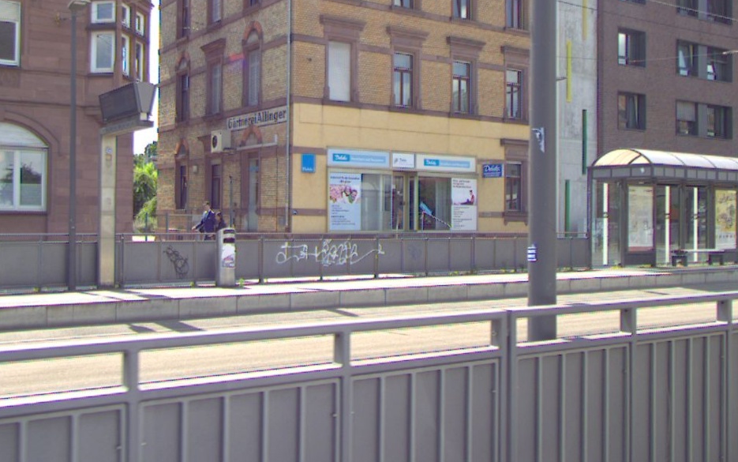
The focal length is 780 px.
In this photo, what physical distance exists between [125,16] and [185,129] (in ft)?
37.2

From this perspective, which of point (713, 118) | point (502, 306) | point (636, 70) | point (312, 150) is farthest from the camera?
point (713, 118)

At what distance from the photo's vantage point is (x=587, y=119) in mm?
37177

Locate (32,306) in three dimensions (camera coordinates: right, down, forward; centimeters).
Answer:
(-462, 101, 1025)

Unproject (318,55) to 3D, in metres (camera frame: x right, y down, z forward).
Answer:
(-1.84, -6.02, 27.50)

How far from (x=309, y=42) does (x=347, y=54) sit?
1.86 meters

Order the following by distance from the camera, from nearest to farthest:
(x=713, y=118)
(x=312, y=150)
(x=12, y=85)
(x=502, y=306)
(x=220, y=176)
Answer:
1. (x=502, y=306)
2. (x=12, y=85)
3. (x=312, y=150)
4. (x=220, y=176)
5. (x=713, y=118)

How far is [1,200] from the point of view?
21090 mm

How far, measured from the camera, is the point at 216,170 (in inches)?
1228

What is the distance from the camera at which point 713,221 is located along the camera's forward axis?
24789 mm

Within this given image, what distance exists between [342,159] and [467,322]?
18.0 m

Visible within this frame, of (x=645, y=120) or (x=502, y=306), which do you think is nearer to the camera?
(x=502, y=306)

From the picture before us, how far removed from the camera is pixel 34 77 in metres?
21.3

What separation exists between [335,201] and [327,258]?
472 inches

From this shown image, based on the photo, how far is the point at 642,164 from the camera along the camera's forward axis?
19811 mm

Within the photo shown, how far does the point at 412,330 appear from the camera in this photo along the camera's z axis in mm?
9686

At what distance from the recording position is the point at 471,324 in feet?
34.1

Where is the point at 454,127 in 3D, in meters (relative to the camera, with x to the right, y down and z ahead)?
(3.33, -4.00, 31.67)

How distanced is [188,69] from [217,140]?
17.8 ft

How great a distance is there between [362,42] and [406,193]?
9.01m

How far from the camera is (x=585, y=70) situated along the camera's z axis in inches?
1451

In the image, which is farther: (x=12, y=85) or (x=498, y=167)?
(x=498, y=167)

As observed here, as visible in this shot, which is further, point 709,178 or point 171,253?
point 709,178
